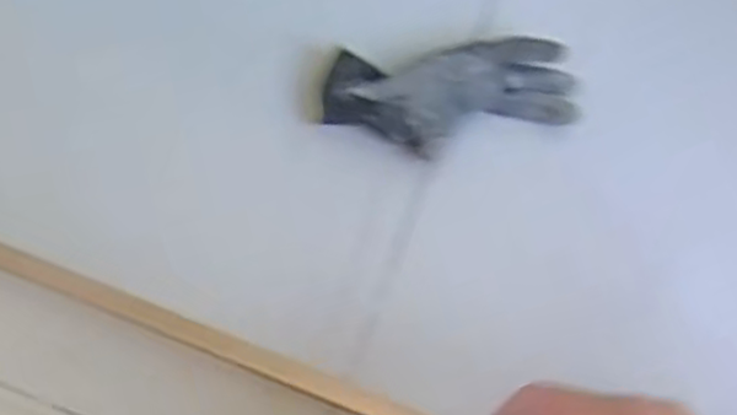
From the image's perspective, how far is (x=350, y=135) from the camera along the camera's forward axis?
2.271 ft

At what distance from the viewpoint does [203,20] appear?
76.8cm

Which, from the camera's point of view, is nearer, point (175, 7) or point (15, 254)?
point (15, 254)

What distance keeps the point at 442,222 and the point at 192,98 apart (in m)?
0.253

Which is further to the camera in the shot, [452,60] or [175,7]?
[175,7]

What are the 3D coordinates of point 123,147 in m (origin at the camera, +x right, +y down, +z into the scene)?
(-0.223, -0.054, 0.778)

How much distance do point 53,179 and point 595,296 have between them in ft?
1.609

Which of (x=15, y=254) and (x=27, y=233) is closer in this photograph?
(x=15, y=254)

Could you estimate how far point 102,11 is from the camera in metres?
0.786

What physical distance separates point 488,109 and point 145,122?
0.308m

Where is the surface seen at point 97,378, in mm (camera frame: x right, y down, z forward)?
(-198, 125, 619)

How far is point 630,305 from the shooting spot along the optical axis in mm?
678

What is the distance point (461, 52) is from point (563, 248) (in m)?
0.175

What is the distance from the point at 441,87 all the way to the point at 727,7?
0.251 metres

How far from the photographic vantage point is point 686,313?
0.664 metres

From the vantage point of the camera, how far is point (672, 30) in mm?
711

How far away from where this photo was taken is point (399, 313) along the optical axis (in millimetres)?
672

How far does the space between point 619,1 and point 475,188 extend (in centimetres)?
20.7

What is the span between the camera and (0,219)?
790 mm

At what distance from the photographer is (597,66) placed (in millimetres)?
714

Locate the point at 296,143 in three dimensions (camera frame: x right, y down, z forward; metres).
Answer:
(-0.060, -0.054, 0.719)
